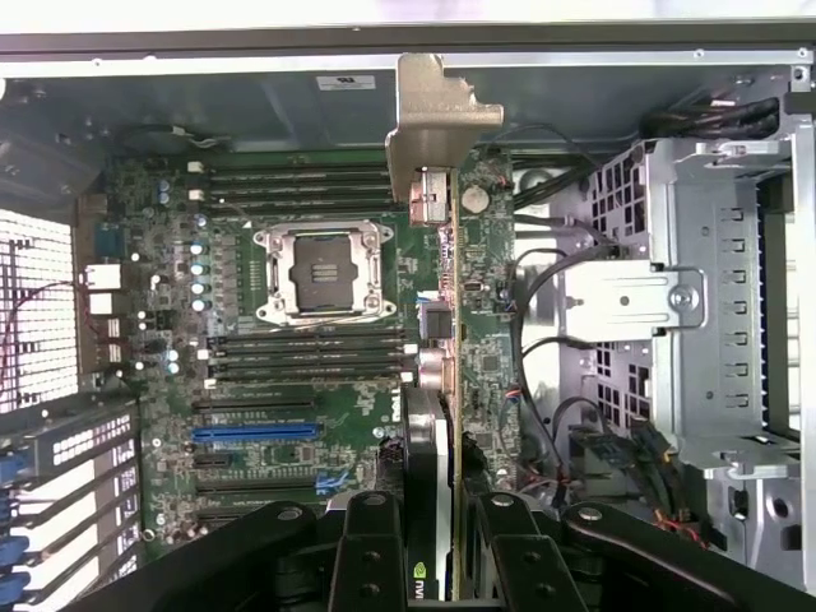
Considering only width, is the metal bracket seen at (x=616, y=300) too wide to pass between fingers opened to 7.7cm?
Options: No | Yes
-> No
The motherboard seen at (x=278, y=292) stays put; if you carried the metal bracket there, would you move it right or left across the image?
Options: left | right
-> left
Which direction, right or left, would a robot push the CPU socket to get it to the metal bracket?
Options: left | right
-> right
